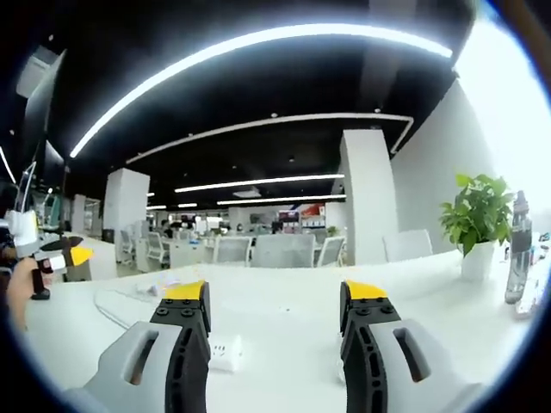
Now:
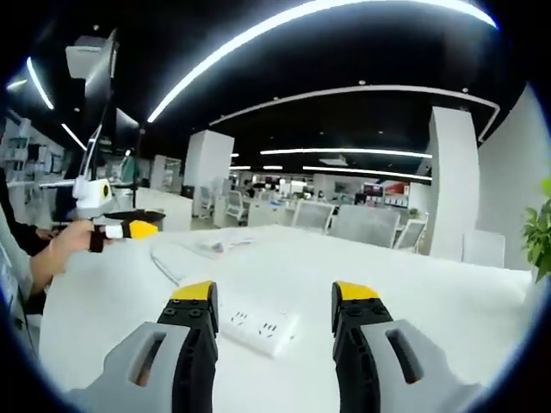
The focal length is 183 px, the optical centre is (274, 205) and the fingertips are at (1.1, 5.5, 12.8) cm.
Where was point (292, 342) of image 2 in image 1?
[243, 359]
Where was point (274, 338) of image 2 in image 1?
[226, 357]
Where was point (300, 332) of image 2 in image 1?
[248, 350]
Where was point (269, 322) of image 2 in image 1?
[218, 344]
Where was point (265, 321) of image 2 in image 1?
[215, 344]
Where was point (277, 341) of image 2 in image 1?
[230, 359]
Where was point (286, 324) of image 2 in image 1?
[231, 344]
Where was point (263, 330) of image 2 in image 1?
[216, 351]
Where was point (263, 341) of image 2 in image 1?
[217, 360]
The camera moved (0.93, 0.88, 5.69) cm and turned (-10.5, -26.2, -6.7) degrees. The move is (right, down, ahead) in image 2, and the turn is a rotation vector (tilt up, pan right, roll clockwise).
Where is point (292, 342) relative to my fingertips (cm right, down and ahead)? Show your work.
Same point in image 1: (243, 359)
Lens distortion: too large to triangulate
Depth ≈ 20.6 cm
Right of the camera ≈ 2.6 cm
Down from the camera ≈ 19.6 cm
From the fingertips = (right, down, depth) − fingertips = (2.6, 19.6, 20.6) − (1.1, 5.5, 12.8) = (1.5, 14.1, 7.8) cm
Between the fingers? no
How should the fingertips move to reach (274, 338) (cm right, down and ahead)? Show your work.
Same point in image 1: (226, 357)
Lens distortion: too large to triangulate
Depth ≈ 19.0 cm
Right of the camera ≈ 0.0 cm
Down from the camera ≈ 17.4 cm
From the fingertips = (right, down, depth) − fingertips = (0.0, 17.4, 19.0) − (1.1, 5.5, 12.8) = (-1.1, 11.9, 6.2) cm
Between the fingers? no
